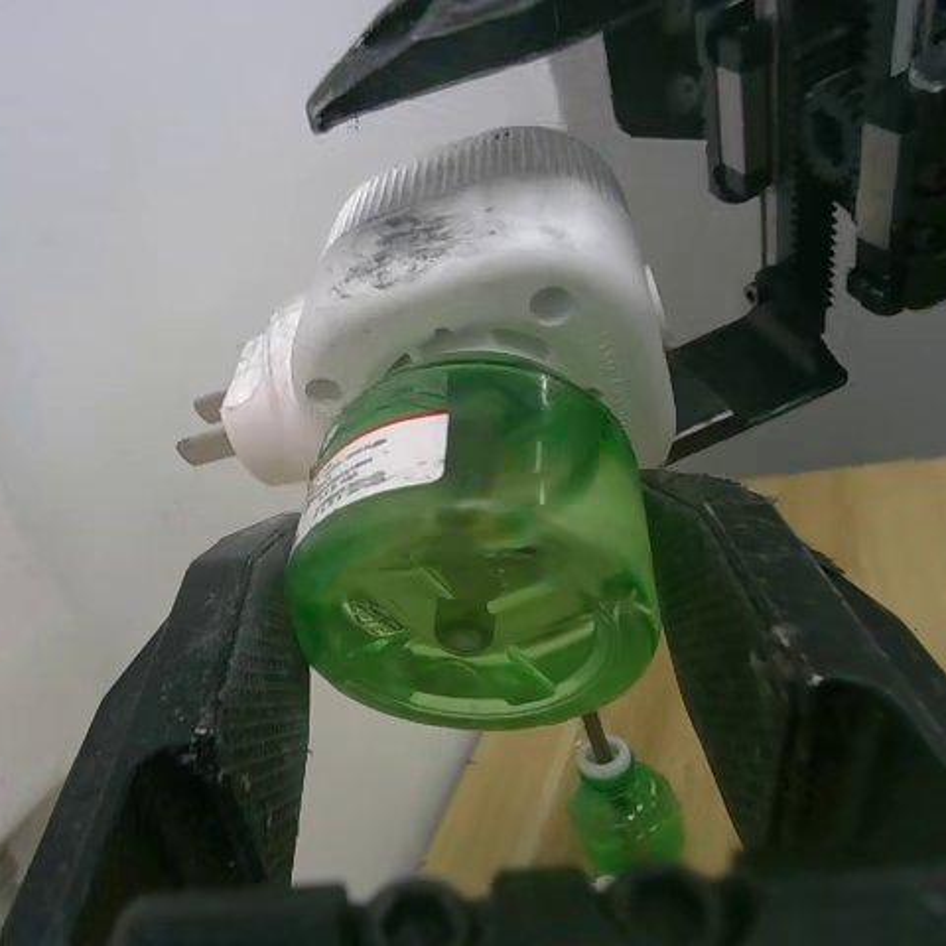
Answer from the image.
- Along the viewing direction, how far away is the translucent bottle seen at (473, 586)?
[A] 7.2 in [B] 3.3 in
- B
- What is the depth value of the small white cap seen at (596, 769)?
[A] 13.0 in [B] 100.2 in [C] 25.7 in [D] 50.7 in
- A
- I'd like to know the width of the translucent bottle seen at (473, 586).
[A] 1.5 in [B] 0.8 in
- A
